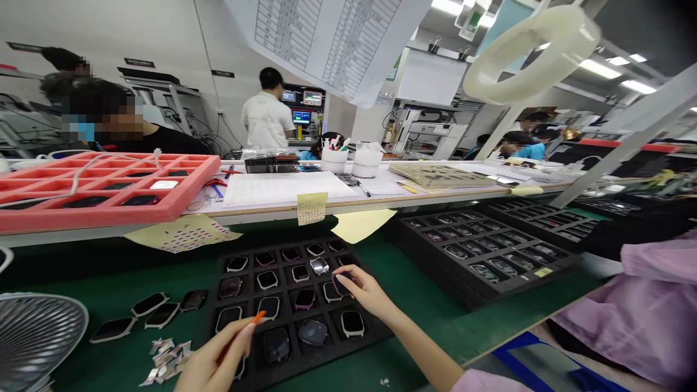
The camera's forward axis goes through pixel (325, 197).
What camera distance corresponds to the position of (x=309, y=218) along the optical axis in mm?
411

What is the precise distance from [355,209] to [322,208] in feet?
0.323

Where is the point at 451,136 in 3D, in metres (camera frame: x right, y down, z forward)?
(0.795, -0.511, 1.099)

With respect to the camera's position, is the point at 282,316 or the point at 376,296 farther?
the point at 282,316

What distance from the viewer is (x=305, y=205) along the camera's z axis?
0.377 metres

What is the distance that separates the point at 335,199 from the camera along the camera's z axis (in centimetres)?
43.0

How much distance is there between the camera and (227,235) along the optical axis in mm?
385

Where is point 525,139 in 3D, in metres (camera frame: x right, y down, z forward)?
(1.854, -0.710, 1.610)

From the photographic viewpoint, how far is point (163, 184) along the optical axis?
340 millimetres

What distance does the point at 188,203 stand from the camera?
1.094 ft

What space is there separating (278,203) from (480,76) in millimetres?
473

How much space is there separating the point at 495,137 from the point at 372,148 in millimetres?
995

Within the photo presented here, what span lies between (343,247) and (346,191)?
23.2 centimetres

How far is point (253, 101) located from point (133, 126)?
89.0cm

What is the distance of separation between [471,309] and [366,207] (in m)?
0.371

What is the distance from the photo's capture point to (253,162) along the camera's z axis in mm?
530

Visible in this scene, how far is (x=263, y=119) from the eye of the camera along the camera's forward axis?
148.5 centimetres

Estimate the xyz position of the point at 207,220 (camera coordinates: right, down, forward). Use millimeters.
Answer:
(-228, 59, 332)

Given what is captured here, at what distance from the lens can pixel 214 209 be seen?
1.089ft
